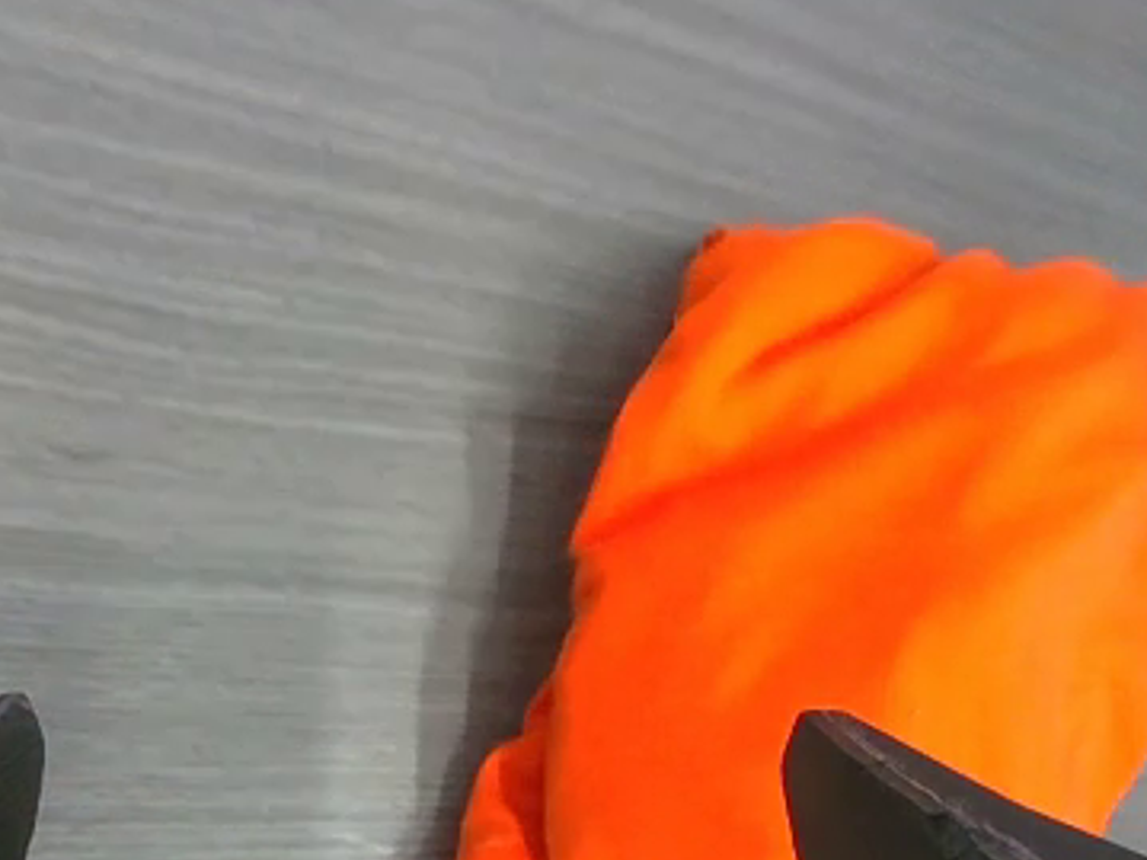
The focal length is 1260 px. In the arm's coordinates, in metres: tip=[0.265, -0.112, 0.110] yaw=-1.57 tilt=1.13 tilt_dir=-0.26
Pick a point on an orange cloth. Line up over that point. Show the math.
Orange cloth: at (905, 490)
Going straight down, the gripper lands at: (168, 759)
Offset right in the picture ≈ 0.134 m
Offset up in the picture ≈ 0.056 m
Picture right, in the arm's axes = (cos(yaw), sin(yaw)) = (cos(-1.57), sin(-1.57)) = (0.001, -1.000)
Picture up, in the arm's axes = (-sin(yaw), cos(yaw)) = (1.000, 0.001)
Move = offset right × picture right + offset up × picture up = 0.134 × (0.001, -1.000) + 0.056 × (1.000, 0.001) = (0.056, -0.134) m
Target = tip + move = (0.265, -0.112) + (0.056, -0.134) = (0.321, -0.246) m
Length of the move = √(0.056² + (-0.134)²) = 0.145 m
Lined up already (within 0.02 m)? 0.145 ≥ 0.02, so no
